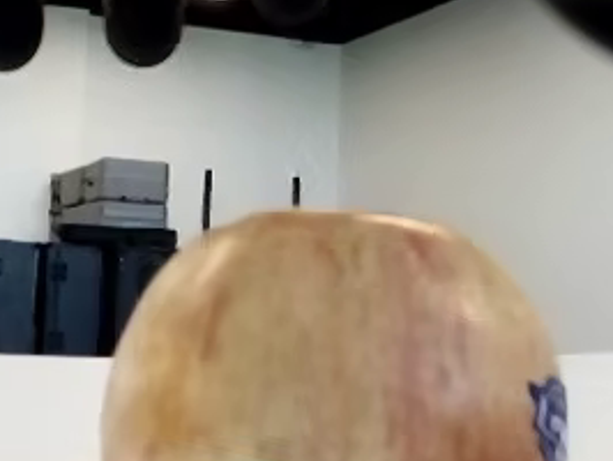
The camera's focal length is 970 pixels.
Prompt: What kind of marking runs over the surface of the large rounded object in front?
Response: Blotchy vertical streaks

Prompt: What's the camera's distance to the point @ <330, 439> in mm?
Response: about 124 millimetres

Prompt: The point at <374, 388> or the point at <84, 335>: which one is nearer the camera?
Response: the point at <374, 388>

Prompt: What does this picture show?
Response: A large, rounded tan object with a dark bluish mark on its right side fills the foreground, with grey and dark cases against a pale wall behind it.

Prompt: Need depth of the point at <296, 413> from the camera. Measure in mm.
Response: about 124 millimetres

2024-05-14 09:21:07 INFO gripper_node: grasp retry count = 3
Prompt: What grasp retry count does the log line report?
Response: The log line reports a grasp retry count of 3.

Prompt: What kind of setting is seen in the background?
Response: An indoor room with plain, pale walls

